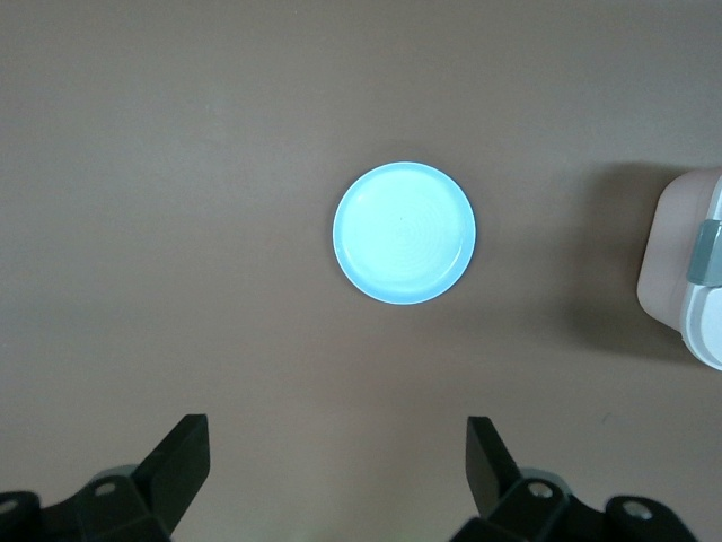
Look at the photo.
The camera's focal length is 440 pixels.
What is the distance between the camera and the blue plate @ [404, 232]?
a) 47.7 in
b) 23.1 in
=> b
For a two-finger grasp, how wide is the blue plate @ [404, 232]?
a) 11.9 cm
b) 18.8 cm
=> b
